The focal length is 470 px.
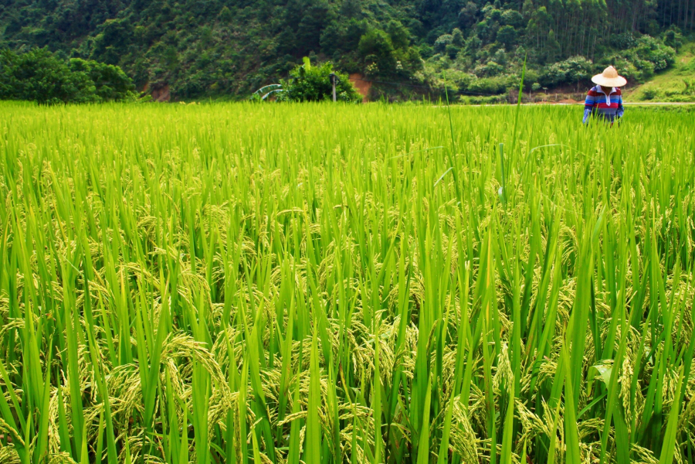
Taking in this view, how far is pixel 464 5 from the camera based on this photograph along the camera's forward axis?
4097cm

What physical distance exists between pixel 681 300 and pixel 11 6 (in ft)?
184

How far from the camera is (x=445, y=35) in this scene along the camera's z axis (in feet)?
128

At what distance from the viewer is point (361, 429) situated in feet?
1.96

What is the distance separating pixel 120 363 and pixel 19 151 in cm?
286

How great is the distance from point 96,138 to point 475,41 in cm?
3831

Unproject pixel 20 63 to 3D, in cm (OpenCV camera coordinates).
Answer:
(-1059, -544, 1534)

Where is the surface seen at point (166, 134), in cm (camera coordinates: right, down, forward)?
(-143, -76, 373)

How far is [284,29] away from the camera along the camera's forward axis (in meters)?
34.2

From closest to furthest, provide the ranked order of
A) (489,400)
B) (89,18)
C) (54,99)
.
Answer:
(489,400) → (54,99) → (89,18)

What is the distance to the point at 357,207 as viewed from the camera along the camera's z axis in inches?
61.6

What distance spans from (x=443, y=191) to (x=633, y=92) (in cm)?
3373

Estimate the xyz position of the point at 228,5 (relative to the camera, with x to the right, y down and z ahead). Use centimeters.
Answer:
(-959, -1816, 3806)

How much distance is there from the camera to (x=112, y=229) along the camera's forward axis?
1.31m

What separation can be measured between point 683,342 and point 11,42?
48353 millimetres

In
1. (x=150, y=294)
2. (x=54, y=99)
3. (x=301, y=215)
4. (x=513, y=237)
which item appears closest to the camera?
(x=150, y=294)

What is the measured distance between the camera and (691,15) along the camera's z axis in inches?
1483

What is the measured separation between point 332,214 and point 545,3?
1743 inches

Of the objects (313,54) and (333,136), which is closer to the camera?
(333,136)

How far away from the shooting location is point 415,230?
3.76 feet

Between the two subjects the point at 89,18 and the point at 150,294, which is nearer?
the point at 150,294

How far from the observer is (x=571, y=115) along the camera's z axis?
18.2 feet
